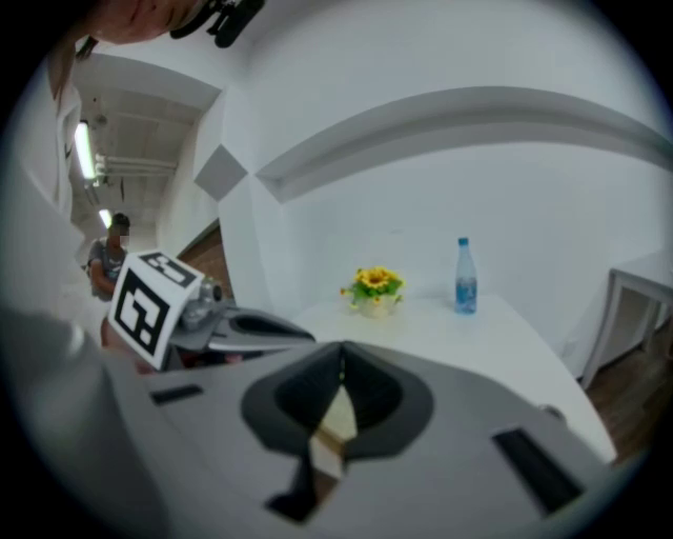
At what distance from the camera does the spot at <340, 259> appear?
about 0.722 metres

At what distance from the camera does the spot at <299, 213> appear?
about 0.770 metres

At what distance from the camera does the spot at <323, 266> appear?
about 0.769 metres

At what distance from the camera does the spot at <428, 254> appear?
about 0.555 metres

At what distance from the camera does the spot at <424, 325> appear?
about 0.406 metres

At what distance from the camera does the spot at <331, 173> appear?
about 0.653 metres

